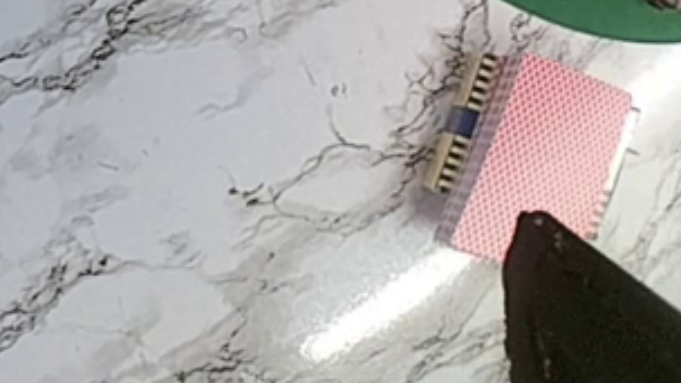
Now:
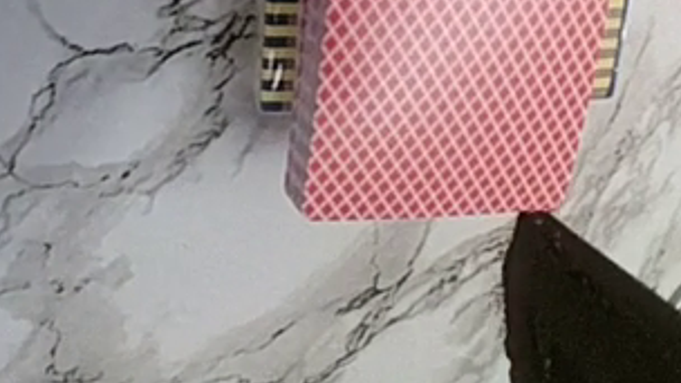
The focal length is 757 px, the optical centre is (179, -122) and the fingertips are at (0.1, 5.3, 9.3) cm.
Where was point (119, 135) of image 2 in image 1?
[343, 196]
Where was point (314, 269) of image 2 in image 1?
[411, 311]
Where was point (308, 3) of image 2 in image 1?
[478, 137]
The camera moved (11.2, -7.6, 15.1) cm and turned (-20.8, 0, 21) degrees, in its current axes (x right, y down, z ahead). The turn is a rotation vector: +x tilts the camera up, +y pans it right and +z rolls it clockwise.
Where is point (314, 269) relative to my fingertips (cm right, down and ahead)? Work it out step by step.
Match in image 1: (411, 311)
Lens distortion: too large to triangulate
Estimated depth: about 18.8 cm
Right of the camera: about 3.7 cm
Down from the camera: about 10.8 cm
Offset = (right, down, depth) - fingertips = (3.7, 10.8, 18.8) - (0.1, 5.3, 9.3) = (3.6, 5.5, 9.5) cm
Between the fingers? no
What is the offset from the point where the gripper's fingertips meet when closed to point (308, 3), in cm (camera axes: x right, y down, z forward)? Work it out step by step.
Match in image 1: (478, 137)
Lens distortion: too large to triangulate
Estimated depth: about 15.3 cm
Right of the camera = (x - centre x) * depth / focal length = (308 - 179) * 15.3 / 757 = 2.6 cm
Down from the camera = (y - centre y) * depth / focal length = (3 - (-122)) * 15.3 / 757 = 2.5 cm
Offset = (right, down, depth) - fingertips = (2.6, 2.5, 15.3) - (0.1, 5.3, 9.3) = (2.5, -2.8, 6.0) cm
Between the fingers? no
